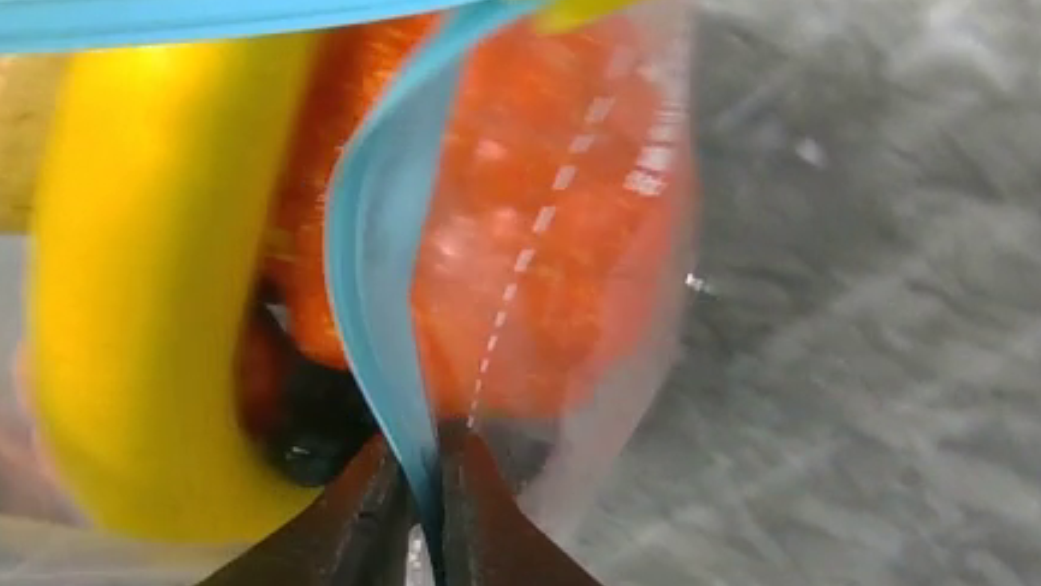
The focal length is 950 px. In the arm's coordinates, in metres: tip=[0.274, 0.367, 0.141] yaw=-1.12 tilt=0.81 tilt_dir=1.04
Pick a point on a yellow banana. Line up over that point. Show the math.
Yellow banana: at (169, 135)
Going straight down, the gripper lands at: (675, 315)
Offset right in the image ≈ -0.031 m
Offset up in the image ≈ 0.050 m
Image right, in the arm's axes = (cos(yaw), sin(yaw)) = (cos(-1.12), sin(-1.12)) = (0.436, -0.900)
Image up, in the arm's axes = (-sin(yaw), cos(yaw)) = (0.900, 0.436)
Move = offset right × image right + offset up × image up = -0.031 × (0.436, -0.900) + 0.050 × (0.900, 0.436) = (0.031, 0.050) m
New position = tip + move = (0.274, 0.367) + (0.031, 0.050) = (0.305, 0.417) m
Distance to move = √(0.031² + 0.050²) = 0.059 m
Lined up to begin with (within 0.02 m)? 0.059 ≥ 0.02, so no
